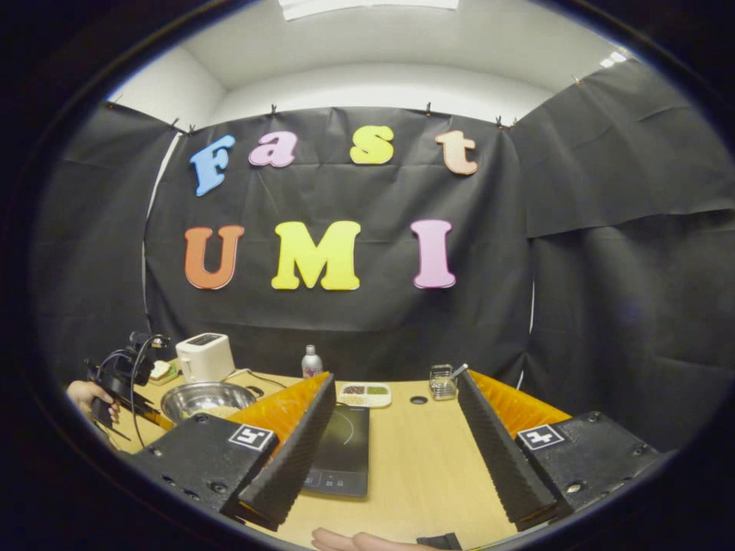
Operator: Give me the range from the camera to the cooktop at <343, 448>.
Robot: 36.6 cm
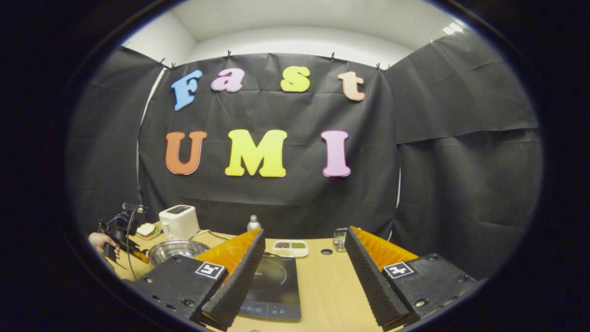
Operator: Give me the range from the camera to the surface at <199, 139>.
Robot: 88.7 cm
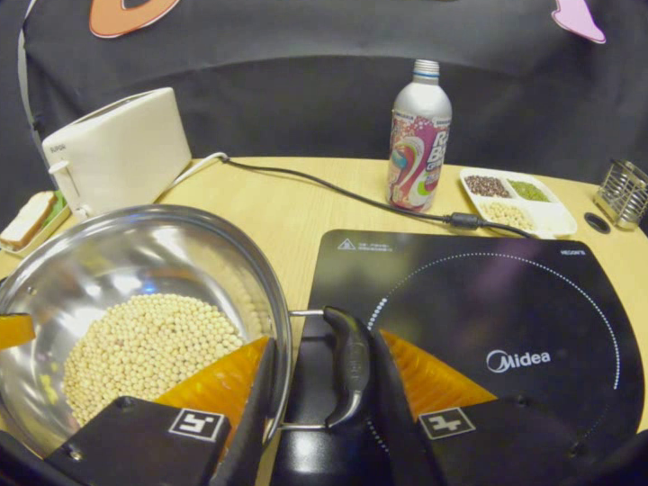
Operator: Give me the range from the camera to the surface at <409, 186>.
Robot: 32.4 cm
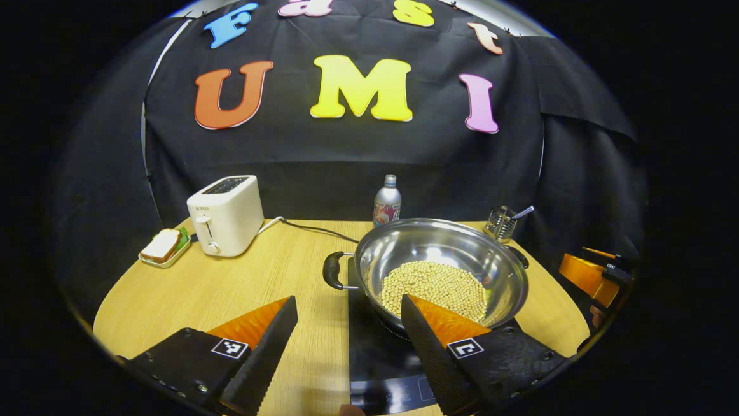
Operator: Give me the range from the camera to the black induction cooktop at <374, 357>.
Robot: 19.6 cm
